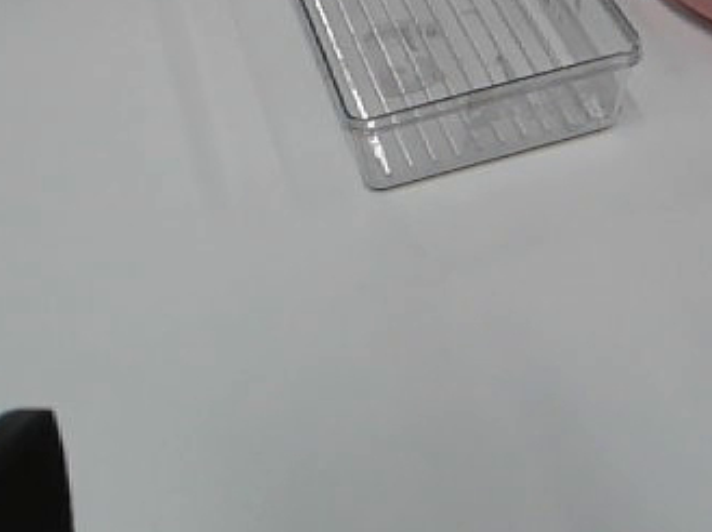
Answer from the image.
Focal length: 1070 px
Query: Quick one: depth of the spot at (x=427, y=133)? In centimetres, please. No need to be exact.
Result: around 45 cm
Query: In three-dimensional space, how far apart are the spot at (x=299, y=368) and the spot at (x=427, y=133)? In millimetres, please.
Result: around 115 mm
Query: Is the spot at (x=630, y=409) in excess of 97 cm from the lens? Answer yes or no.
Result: no
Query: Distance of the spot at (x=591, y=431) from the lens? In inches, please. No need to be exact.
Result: around 15 in
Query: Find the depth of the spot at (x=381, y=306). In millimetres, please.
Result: around 434 mm
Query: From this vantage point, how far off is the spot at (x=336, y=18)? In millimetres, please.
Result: around 545 mm
